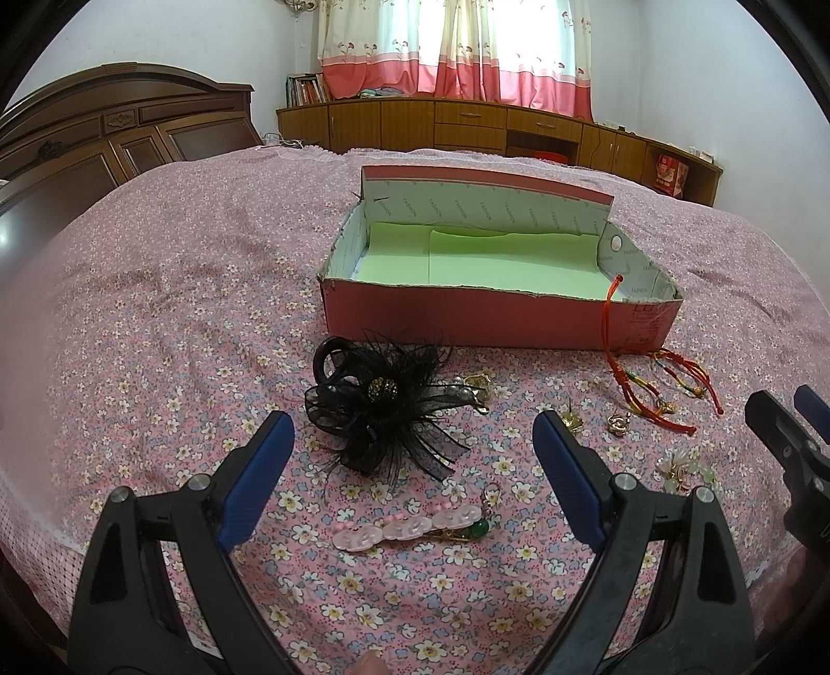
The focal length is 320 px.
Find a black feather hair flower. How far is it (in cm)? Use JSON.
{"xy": [374, 410], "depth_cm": 14.2}
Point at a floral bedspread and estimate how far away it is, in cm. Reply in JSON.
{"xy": [182, 311], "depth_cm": 24.2}
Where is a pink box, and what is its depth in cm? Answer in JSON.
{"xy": [493, 322], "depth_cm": 19.2}
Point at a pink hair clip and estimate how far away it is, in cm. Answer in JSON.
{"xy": [415, 530], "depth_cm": 12.2}
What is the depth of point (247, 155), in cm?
84.2
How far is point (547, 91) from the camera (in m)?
1.838
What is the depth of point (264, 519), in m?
0.121
